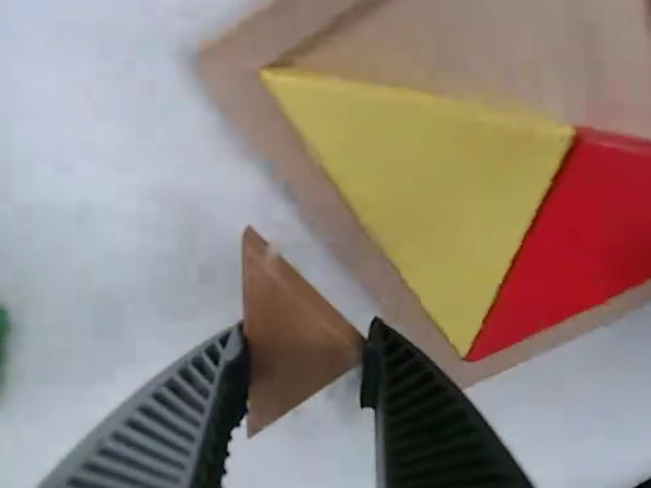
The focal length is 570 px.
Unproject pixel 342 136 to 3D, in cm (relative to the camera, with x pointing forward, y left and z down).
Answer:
(12.6, -0.4, -2.4)

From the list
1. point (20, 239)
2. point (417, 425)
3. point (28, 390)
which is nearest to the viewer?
point (417, 425)

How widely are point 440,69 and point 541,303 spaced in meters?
0.068

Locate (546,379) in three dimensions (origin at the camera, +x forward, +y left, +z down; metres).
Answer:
(0.181, -0.068, 0.042)

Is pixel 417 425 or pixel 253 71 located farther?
pixel 253 71

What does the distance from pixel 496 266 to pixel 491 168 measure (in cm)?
2.7

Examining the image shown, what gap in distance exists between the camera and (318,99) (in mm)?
121

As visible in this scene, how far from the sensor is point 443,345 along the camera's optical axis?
160 millimetres

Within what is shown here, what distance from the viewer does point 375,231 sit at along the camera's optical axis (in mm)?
140

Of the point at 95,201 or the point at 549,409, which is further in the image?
the point at 549,409

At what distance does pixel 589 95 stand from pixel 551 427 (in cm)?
11.3

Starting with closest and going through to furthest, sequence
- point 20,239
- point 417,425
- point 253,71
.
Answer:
1. point 417,425
2. point 253,71
3. point 20,239

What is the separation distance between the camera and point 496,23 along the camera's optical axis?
12.1 cm

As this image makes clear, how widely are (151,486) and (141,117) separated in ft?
0.264

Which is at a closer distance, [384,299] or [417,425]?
[417,425]

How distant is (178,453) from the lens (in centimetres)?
8.8

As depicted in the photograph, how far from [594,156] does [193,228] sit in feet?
0.314

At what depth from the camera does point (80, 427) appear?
18.2 cm

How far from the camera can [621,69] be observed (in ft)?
0.422

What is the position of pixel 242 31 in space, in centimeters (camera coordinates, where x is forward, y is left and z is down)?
(11.3, 1.7, -4.2)

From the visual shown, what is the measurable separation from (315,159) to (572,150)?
5.7cm

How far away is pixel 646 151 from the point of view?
132 mm

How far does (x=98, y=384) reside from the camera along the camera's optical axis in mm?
172
